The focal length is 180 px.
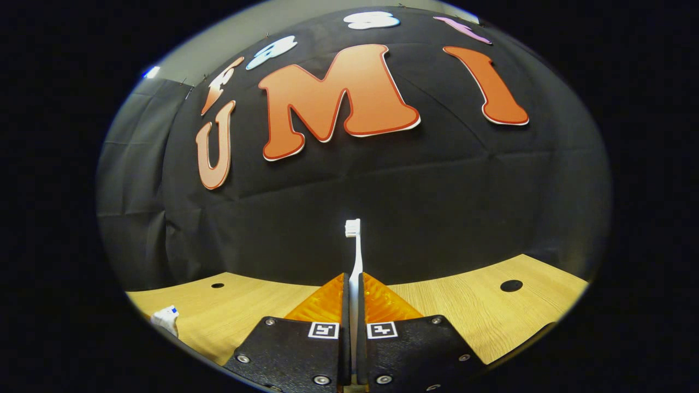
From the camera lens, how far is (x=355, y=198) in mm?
350

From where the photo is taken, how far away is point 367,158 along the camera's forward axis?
326 millimetres

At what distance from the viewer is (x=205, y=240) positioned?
0.523 meters

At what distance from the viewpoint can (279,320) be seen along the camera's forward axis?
0.064 meters

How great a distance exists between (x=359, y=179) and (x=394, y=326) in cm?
30.1

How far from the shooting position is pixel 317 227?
38.5 cm

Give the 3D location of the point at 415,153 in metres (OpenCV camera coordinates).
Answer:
(0.120, -0.101, 0.301)

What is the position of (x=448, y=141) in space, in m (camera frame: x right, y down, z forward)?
(0.185, -0.129, 0.278)

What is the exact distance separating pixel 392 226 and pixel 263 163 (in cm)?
34.5

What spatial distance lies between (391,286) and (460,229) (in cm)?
22.1

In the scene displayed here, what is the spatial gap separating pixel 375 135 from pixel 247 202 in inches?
14.74

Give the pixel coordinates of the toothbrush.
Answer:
[355, 245]

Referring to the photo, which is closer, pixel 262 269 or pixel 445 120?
pixel 445 120

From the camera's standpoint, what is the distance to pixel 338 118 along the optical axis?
319 mm

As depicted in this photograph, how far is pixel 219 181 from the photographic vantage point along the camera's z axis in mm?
433

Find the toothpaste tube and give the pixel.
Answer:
(166, 319)

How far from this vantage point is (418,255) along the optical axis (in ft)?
1.129

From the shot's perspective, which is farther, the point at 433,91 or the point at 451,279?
the point at 451,279

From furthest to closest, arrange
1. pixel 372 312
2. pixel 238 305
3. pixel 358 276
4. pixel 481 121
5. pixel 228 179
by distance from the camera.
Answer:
pixel 228 179 > pixel 238 305 > pixel 481 121 > pixel 358 276 > pixel 372 312
